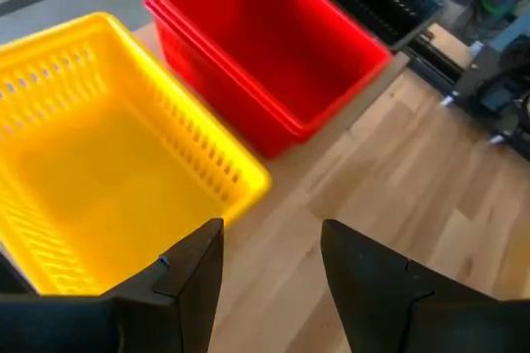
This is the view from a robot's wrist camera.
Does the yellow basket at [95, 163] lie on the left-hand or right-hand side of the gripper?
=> left
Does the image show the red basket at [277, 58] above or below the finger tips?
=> above
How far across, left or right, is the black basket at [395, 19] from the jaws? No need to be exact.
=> right 14 cm
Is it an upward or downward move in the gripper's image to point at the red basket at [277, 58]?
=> up
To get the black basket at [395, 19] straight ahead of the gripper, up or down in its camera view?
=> up
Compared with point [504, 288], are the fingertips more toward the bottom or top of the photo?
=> top
